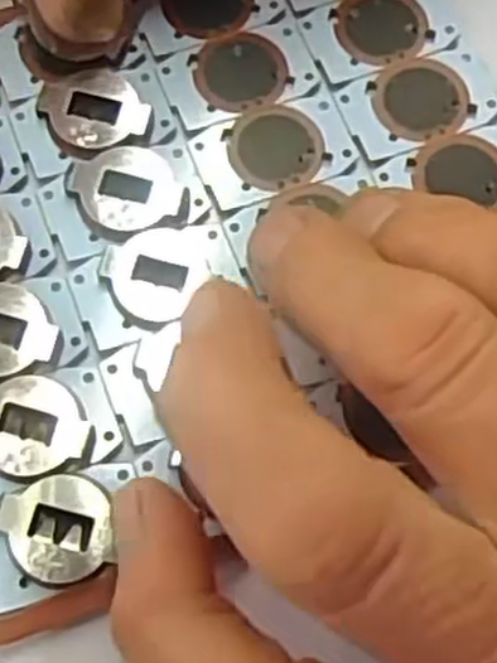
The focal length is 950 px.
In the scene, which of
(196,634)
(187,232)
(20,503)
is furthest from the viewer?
(187,232)

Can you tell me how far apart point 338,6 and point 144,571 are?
0.12 meters

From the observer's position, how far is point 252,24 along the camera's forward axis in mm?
192

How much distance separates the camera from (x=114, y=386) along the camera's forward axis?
164 millimetres

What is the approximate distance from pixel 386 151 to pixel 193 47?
0.143 ft

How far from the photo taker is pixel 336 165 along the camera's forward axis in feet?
0.60

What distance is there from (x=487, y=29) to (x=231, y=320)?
9.8 cm

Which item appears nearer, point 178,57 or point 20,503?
point 20,503

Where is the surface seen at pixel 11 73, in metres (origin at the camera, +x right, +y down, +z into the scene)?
(-0.047, -0.051, 0.184)

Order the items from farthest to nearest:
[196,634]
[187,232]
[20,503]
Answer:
[187,232] > [20,503] > [196,634]

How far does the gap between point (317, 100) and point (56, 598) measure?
0.343 ft

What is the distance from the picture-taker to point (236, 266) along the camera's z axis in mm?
172

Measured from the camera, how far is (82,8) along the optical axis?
6.76 inches

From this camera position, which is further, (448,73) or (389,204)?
(448,73)

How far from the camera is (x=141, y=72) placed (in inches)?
7.34

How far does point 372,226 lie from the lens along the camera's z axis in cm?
16.6

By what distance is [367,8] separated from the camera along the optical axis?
0.638 ft

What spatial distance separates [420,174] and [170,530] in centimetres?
8.7

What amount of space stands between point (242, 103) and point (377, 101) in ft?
0.09

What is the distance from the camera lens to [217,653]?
12.1 centimetres

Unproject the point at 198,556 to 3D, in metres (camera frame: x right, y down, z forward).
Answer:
(-0.007, 0.031, 0.132)

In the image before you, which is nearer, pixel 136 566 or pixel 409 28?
pixel 136 566

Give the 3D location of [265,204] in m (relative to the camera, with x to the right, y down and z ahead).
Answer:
(0.003, -0.024, 0.179)
